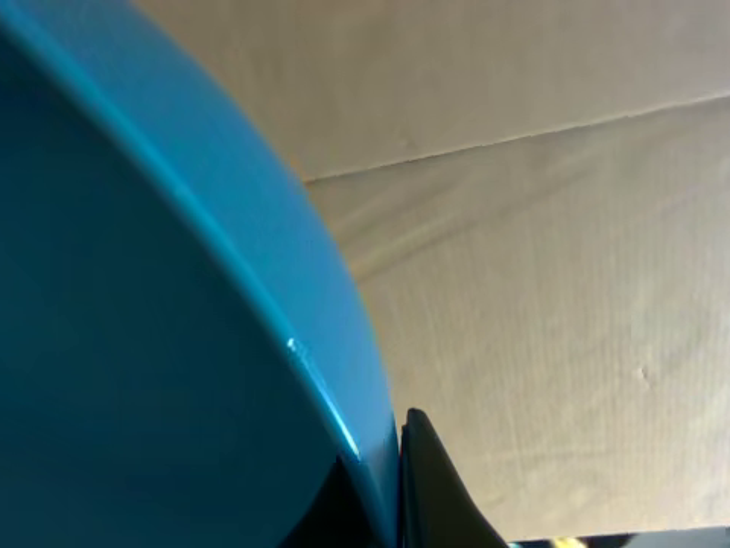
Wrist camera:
The estimated distance from the surface at (481, 271) to the surface at (475, 52) is 6.0 inches.
The estimated distance from the surface at (660, 349) to the surface at (531, 108) is 8.5 inches.
The estimated distance from the surface at (472, 489) to the surface at (393, 73) is 15.0 inches.
From where the picture was taken, the surface at (393, 73) is about 12.3 inches away.
Relative to the camera, the surface at (475, 52) sits at a depth of 11.8 inches.
